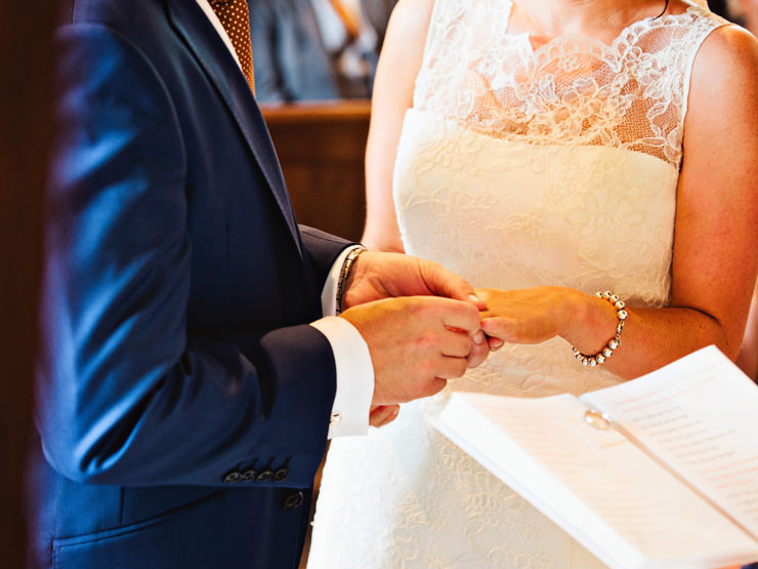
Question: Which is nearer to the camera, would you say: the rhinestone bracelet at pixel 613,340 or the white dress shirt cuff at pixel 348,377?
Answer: the white dress shirt cuff

